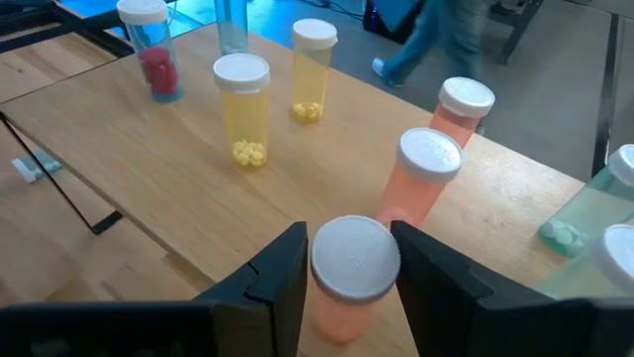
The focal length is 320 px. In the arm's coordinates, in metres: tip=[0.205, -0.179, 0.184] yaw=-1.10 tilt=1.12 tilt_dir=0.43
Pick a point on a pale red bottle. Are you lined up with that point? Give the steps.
Pale red bottle: at (349, 288)
Where the gripper would land if lowered straight down: (355, 233)
Gap right in the image ≈ -0.005 m
Gap up in the image ≈ -0.023 m
Image right, in the arm's axes = (cos(yaw), sin(yaw)) = (cos(-1.10), sin(-1.10)) = (0.454, -0.891)
Image up, in the arm's axes = (-sin(yaw), cos(yaw)) = (0.891, 0.454)
Move = gap right × image right + gap up × image up = -0.005 × (0.454, -0.891) + (-0.023) × (0.891, 0.454) = (-0.023, -0.006) m
Goal = tip + move = (0.205, -0.179) + (-0.023, -0.006) = (0.182, -0.185) m
Length of the move = √((-0.023)² + (-0.006)²) = 0.024 m
Lined up (within 0.02 m)? 0.024 ≥ 0.02, so no
